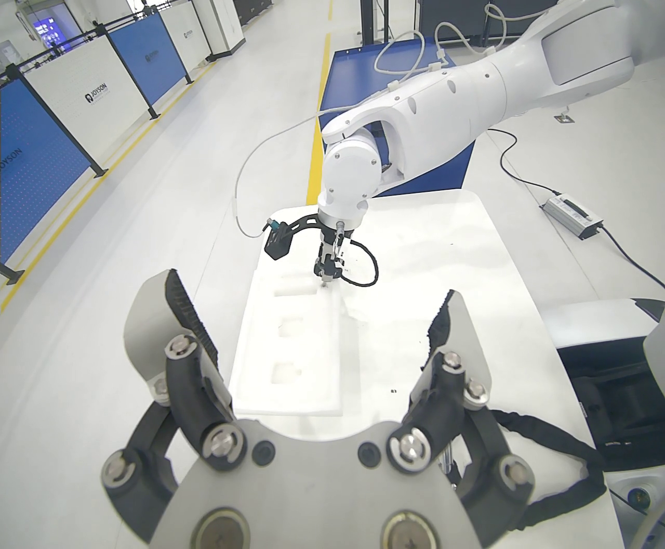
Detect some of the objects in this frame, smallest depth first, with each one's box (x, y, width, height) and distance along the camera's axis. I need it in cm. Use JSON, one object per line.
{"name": "white foam tray", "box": [230, 261, 111, 154], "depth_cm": 45.7}
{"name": "blue partition panel", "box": [320, 38, 153, 159], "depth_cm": 79.0}
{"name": "silver power adapter", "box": [541, 193, 62, 47], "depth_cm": 114.5}
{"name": "white partition panel", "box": [26, 37, 122, 125], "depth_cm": 248.2}
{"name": "blue partition panel", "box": [110, 15, 75, 89], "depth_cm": 320.1}
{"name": "white partition panel", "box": [161, 2, 50, 70], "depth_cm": 384.1}

